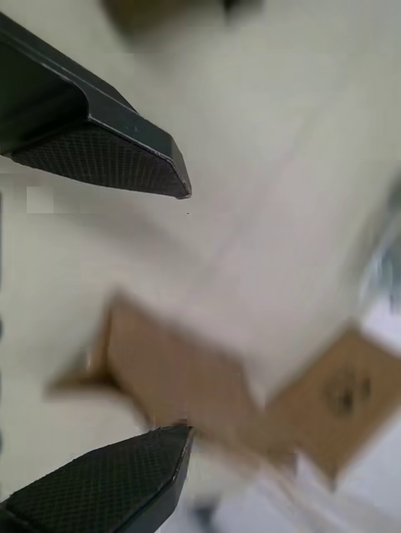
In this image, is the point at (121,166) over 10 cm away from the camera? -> no
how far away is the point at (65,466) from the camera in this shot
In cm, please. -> 7.9 cm
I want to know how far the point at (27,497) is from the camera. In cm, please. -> 6.8 cm
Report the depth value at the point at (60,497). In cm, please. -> 6.8 cm
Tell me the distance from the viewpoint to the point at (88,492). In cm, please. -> 6.9 cm
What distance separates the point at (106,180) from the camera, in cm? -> 8.4 cm
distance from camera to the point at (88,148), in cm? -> 6.5 cm
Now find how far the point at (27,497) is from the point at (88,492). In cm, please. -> 1.2 cm
